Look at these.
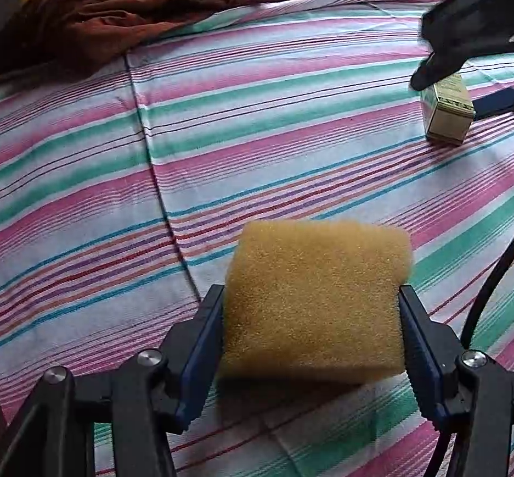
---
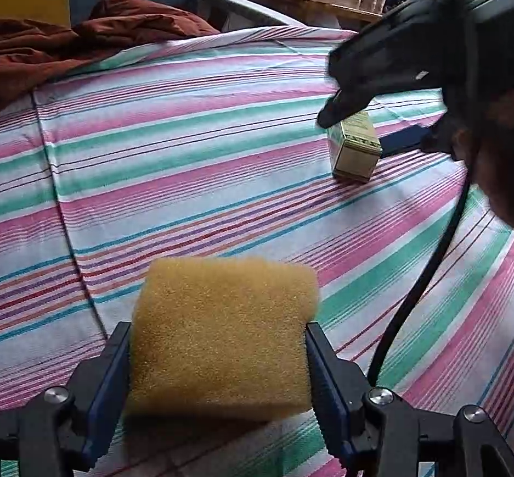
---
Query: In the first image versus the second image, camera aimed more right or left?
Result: left
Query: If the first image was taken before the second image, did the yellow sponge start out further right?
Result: yes
